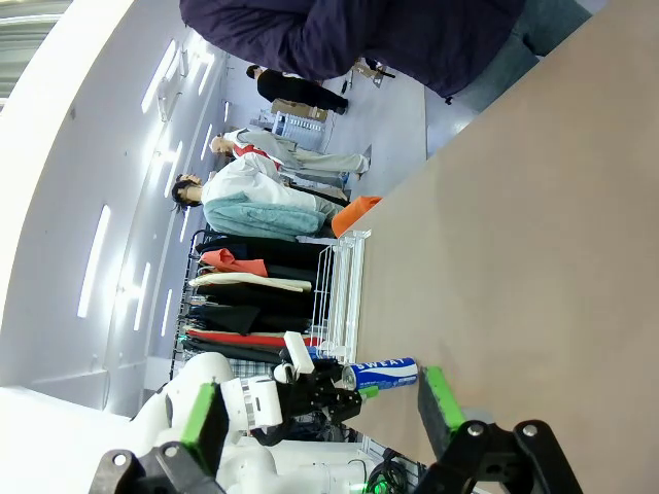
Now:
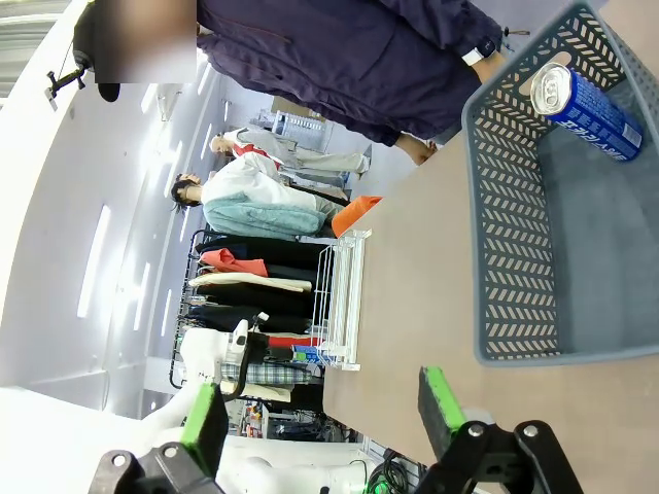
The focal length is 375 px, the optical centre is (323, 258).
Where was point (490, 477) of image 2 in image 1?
on the gripper
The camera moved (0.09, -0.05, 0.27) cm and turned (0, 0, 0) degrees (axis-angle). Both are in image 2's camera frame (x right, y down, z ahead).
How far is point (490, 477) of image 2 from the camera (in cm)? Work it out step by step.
Same point in image 1: it moves with the camera, so can't triangulate
Depth ≈ 8.6 cm
